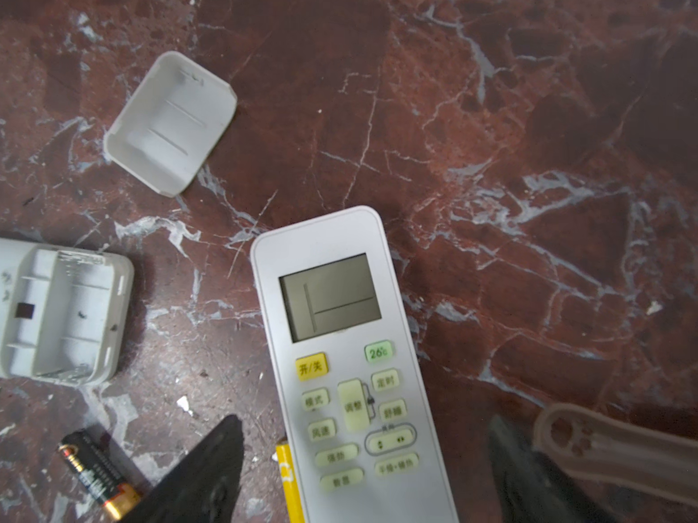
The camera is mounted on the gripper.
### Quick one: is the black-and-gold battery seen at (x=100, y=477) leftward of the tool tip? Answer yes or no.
yes

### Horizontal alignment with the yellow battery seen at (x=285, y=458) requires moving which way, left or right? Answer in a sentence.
From the hand's current position, the yellow battery seen at (x=285, y=458) is to the left.

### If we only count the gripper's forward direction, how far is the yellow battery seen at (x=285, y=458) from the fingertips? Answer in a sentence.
Projected onto the approach axis, the distance from the fingertips to the yellow battery seen at (x=285, y=458) comes to 0.013 metres.

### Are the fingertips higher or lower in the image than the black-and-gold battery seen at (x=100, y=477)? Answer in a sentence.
In the image, the fingertips appear higher than the black-and-gold battery seen at (x=100, y=477).

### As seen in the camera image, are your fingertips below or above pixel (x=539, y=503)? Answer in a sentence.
The fingertips appear above pixel (x=539, y=503) in the camera image.

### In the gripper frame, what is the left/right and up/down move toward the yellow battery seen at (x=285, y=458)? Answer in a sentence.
In the tool frame, pointing the fingers straight at the yellow battery seen at (x=285, y=458) calls for a shift of 0.029 metres to the left and 0.035 metres down.

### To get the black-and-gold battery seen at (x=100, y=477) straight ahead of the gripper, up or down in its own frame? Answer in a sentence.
For pointing at the black-and-gold battery seen at (x=100, y=477), the required vertical shift in gripper coordinates is down.

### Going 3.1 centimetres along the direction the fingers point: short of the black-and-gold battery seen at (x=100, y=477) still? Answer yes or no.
no

